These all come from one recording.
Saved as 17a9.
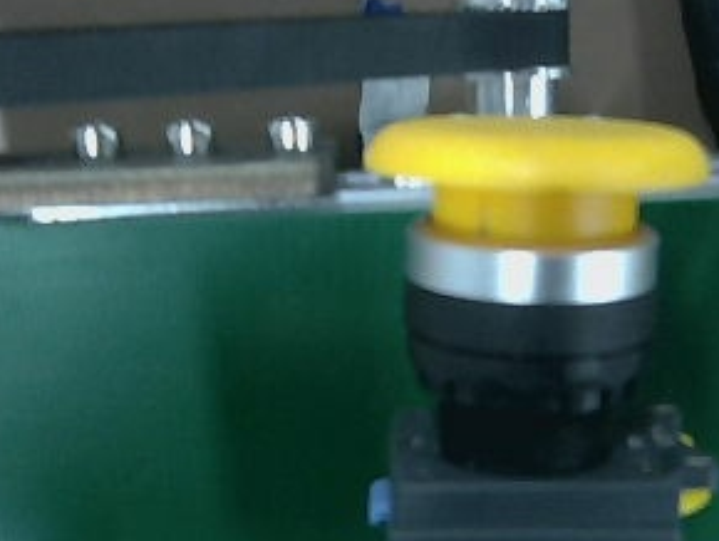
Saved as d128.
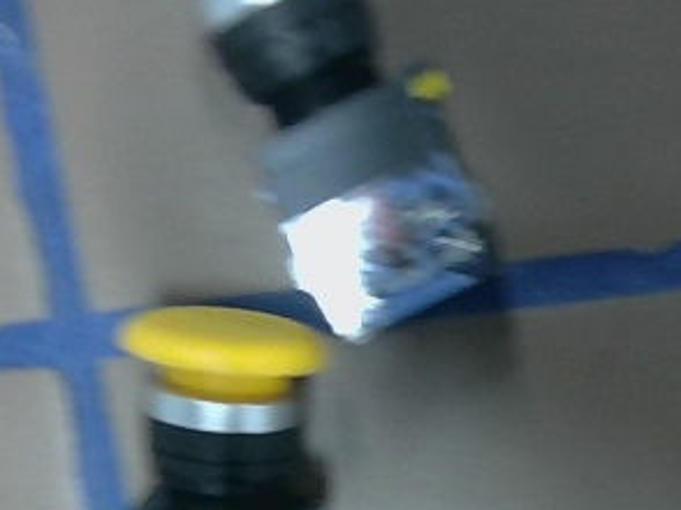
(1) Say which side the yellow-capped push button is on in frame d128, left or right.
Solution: Left
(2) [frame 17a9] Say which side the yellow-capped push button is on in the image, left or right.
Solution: Right
